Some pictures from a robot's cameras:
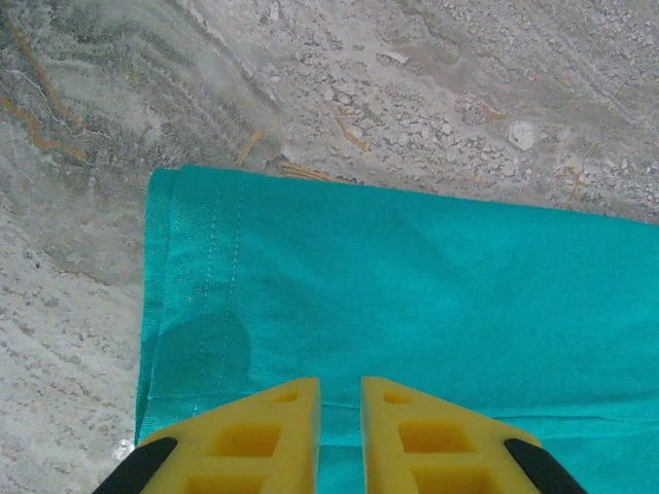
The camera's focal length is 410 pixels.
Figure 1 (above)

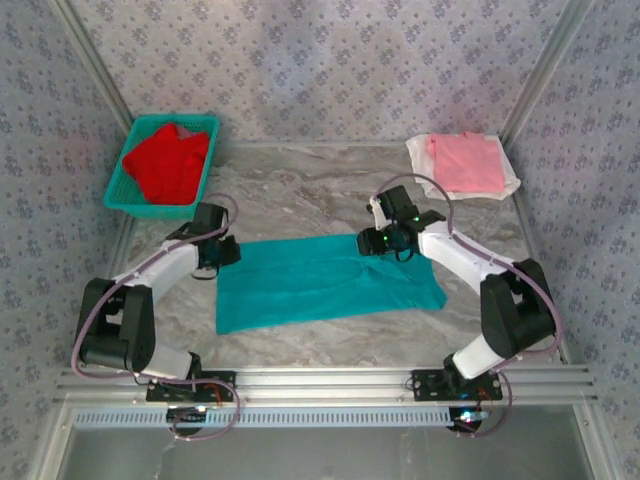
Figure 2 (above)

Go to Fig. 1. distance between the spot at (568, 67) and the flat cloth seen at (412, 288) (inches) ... 3.9
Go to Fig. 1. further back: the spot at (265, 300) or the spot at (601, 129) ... spot at (601, 129)
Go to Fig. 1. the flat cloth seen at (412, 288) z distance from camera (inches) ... 5.3
